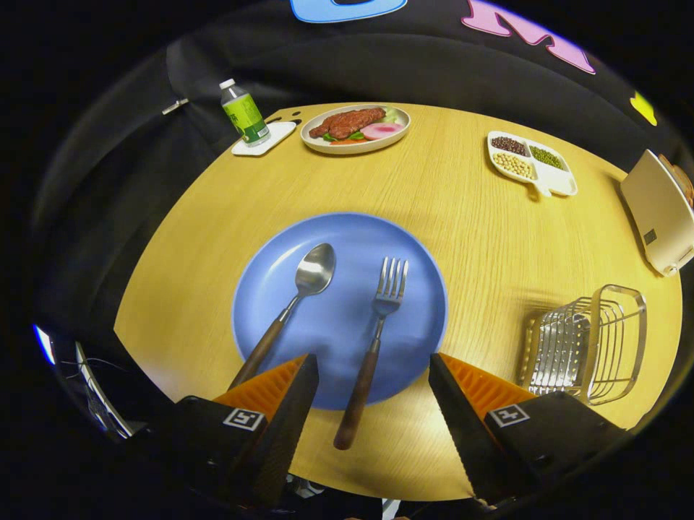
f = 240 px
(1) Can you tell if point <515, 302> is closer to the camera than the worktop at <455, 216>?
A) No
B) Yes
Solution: B
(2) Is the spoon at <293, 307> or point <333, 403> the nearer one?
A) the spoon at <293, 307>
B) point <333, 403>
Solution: B
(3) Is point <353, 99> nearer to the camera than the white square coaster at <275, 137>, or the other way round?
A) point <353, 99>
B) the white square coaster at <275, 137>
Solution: B
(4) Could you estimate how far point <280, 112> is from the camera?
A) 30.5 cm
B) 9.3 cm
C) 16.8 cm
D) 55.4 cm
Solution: D
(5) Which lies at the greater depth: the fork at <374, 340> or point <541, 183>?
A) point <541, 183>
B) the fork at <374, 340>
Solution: A
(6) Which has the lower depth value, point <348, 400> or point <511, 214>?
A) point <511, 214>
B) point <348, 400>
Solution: B
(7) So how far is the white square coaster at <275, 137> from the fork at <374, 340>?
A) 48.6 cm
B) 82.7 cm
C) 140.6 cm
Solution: A
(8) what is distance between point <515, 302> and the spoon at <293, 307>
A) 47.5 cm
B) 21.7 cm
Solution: B
